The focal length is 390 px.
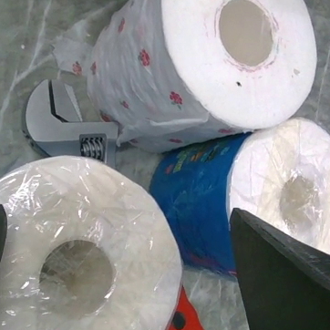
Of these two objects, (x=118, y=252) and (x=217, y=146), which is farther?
(x=217, y=146)

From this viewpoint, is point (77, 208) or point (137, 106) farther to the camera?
point (137, 106)

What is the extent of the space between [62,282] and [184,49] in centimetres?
12.7

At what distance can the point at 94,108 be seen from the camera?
0.29 metres

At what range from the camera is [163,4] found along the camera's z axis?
198mm

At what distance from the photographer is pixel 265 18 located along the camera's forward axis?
0.23m

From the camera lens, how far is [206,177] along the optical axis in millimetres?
246

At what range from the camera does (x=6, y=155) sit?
0.26m

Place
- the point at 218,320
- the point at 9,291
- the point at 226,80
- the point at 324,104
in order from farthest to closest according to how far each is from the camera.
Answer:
the point at 324,104 > the point at 218,320 > the point at 226,80 > the point at 9,291

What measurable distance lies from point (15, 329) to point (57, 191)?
0.06 meters

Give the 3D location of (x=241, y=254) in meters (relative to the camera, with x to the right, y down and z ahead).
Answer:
(0.026, 0.031, 0.137)

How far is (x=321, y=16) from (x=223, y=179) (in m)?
0.30

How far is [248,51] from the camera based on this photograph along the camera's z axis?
22.7 cm

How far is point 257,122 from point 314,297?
14.6 centimetres

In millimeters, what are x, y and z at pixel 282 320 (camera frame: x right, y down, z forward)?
(30, 39, 102)

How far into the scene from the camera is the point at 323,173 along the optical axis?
262 mm

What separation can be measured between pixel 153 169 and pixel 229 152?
0.305ft

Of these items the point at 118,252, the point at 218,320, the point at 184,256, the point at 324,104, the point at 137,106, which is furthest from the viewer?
the point at 324,104

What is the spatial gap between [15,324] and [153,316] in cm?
6.6

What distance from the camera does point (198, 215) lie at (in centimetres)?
24.9

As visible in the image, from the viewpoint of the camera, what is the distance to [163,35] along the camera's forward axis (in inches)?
7.78

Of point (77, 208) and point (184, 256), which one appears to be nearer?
point (77, 208)

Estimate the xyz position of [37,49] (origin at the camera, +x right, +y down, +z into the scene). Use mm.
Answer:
(-92, -83, 278)
